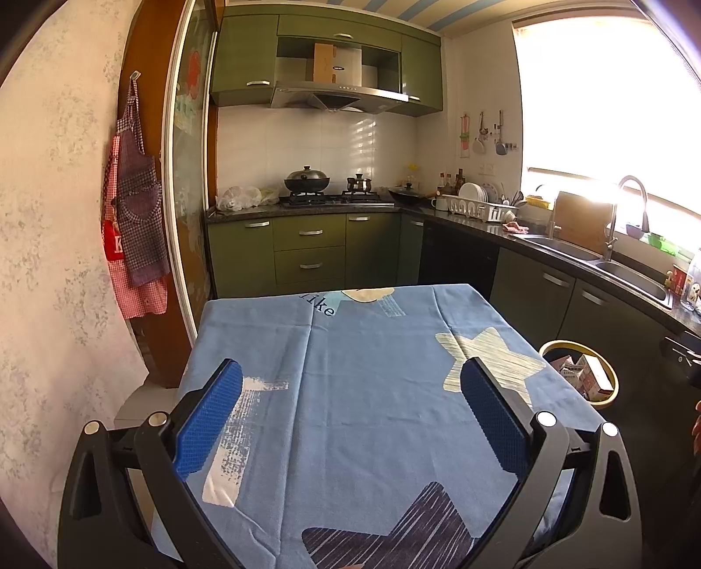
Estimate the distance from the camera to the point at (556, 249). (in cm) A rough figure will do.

about 98 cm

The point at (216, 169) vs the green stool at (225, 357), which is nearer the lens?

No green stool in view, so I can't say.

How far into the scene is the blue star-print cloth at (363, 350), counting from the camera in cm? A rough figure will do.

about 44 cm

